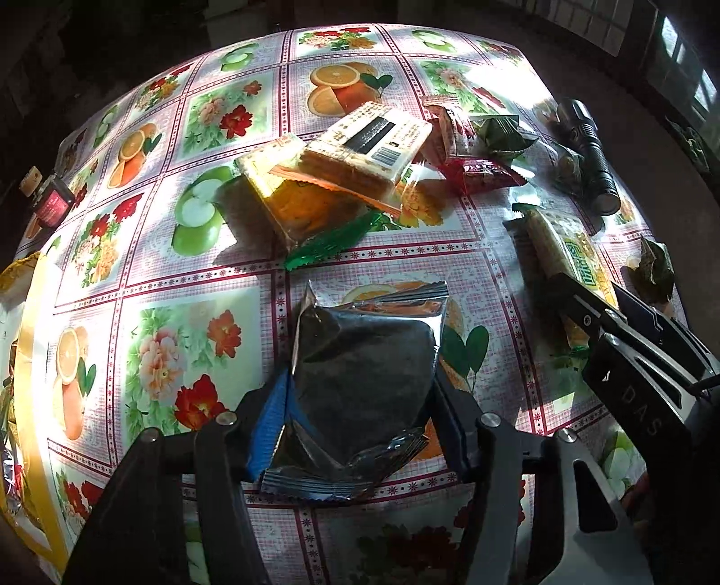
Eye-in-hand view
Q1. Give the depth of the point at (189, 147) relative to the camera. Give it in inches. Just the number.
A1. 7.8

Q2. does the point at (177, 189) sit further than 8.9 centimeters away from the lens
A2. Yes

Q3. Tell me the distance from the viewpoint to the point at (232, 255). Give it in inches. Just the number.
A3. 5.9

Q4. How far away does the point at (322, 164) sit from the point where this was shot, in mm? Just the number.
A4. 132

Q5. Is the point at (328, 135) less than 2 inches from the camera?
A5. No

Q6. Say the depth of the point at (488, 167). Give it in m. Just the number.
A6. 0.162

